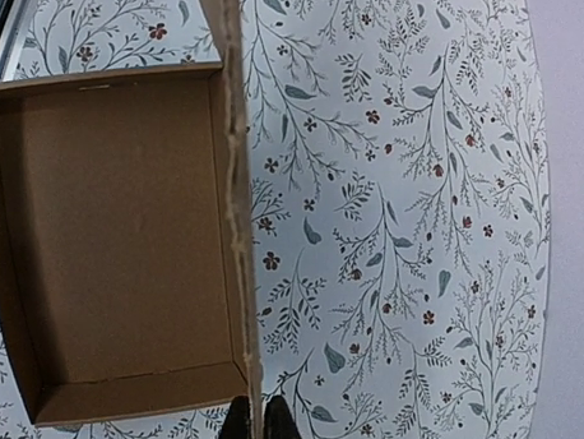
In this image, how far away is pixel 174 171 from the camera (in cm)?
33.8

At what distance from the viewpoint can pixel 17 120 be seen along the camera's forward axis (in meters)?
0.284

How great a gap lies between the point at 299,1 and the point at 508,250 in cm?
40.9

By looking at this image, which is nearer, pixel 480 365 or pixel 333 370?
pixel 333 370

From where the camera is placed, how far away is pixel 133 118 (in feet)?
1.049

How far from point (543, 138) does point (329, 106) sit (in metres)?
0.374

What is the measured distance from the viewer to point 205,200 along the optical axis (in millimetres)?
349

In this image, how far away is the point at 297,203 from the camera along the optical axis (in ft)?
1.411

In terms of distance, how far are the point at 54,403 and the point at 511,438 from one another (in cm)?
57.4

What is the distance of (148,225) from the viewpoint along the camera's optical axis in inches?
13.27

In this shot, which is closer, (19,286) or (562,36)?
(19,286)

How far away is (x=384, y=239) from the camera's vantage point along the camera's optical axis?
0.462 metres

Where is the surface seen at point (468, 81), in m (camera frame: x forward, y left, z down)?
(0.538, -0.242, -0.182)

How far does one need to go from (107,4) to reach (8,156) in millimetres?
196

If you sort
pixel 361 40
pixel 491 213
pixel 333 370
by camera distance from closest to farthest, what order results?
1. pixel 333 370
2. pixel 361 40
3. pixel 491 213

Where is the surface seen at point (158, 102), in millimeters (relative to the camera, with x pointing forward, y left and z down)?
(325, 105, -92)

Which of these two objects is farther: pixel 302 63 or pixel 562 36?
pixel 562 36

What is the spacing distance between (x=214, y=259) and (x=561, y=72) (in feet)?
1.918

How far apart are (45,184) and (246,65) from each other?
0.233 metres

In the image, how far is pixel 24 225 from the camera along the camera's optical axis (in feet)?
0.982

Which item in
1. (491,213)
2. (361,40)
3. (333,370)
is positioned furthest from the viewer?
(491,213)

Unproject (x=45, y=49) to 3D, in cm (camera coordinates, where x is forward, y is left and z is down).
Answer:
(35.0, 23.7, -16.3)

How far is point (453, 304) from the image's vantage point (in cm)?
49.0
